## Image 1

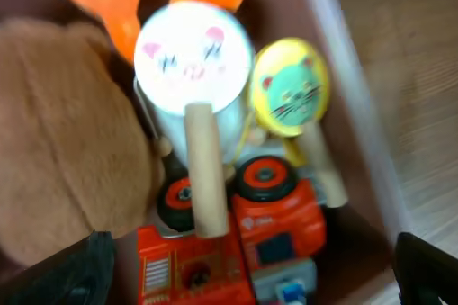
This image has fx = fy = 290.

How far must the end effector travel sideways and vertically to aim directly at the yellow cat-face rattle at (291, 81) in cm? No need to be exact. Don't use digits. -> right: two centimetres, then up: four centimetres
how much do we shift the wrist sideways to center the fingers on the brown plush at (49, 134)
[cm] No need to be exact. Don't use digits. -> left: seven centimetres
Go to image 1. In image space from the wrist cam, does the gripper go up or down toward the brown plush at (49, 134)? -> up
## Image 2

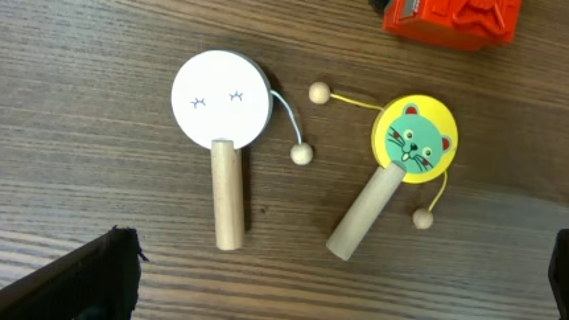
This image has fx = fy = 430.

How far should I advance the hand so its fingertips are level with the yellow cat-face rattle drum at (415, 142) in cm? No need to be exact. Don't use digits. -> thirteen centimetres
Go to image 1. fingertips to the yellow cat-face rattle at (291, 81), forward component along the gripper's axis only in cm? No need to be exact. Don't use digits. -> eight centimetres
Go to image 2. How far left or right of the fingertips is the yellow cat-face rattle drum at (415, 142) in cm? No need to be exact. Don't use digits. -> right: four centimetres
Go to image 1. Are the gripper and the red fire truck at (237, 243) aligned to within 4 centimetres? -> yes
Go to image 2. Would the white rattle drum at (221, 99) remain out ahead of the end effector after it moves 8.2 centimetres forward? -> yes
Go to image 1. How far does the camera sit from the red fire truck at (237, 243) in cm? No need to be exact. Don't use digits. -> thirteen centimetres
